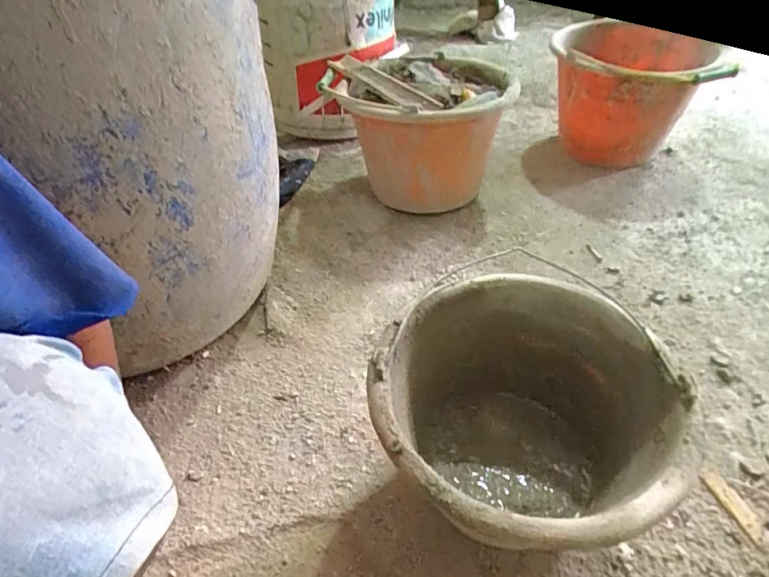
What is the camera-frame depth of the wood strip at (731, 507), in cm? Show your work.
Opposite edges: (702, 469), (767, 547)
Real span parallel to the image plane ≈ 9.8 cm
Apparent span = √((767 − 702)² + (547 − 469)²) = 102 px
Focal length ≈ 480 px
Distance = focal length × real span ÷ apparent span = 480 × 9.8 ÷ 102 = 46.1 cm
